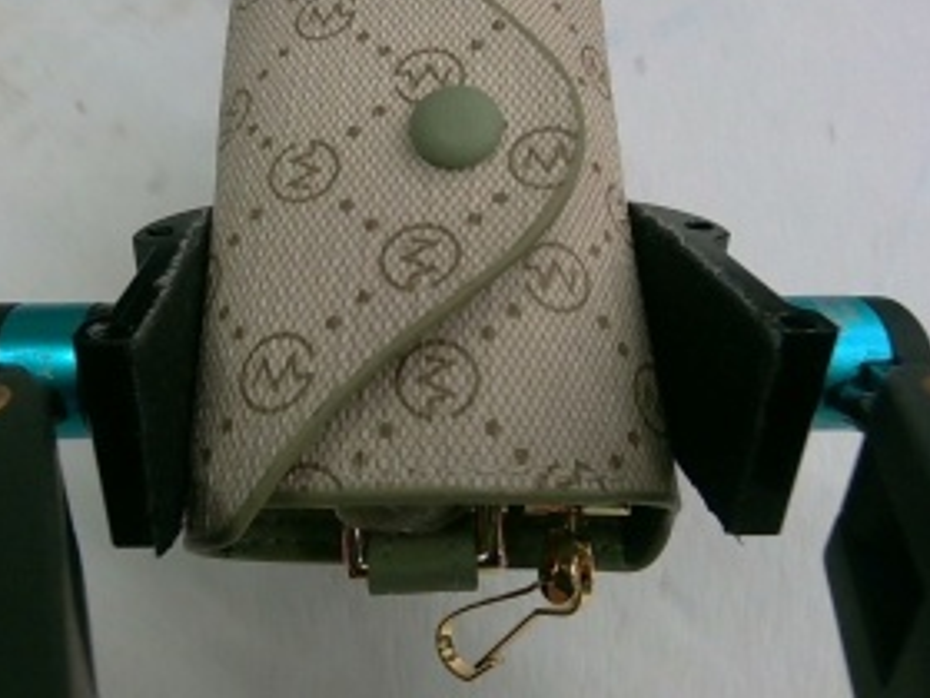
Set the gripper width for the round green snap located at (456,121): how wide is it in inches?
0.4 inches
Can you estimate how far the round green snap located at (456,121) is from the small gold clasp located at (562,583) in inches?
2.2 inches
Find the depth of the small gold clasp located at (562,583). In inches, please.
3.3 inches
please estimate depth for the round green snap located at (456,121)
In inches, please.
3.4 inches
